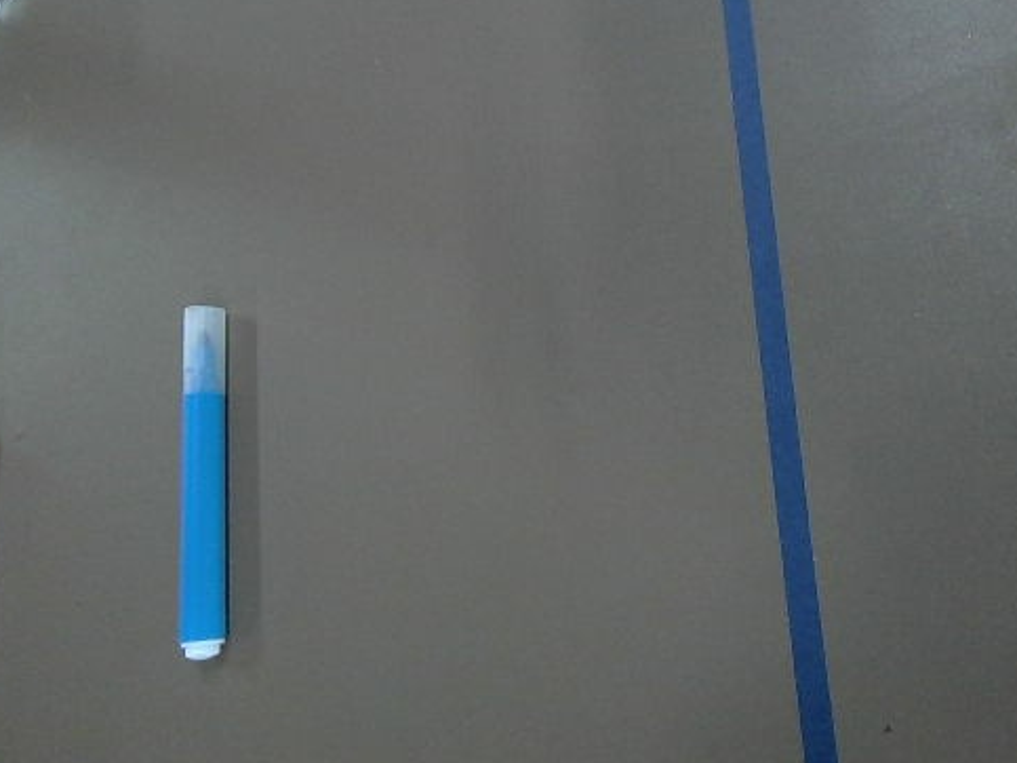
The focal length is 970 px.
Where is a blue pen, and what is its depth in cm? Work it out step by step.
Location: (203, 620)
Endpoints: (203, 306), (203, 658)
Size in the image = 658 - 306 = 352 px
Physical size ~ 13.4 cm
Distance = focal length * physical size / size in the image = 970 * 13.4 / 352 = 36.9 cm
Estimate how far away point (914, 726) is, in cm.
28.8
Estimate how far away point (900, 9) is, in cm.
33.9
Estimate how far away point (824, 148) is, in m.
0.336
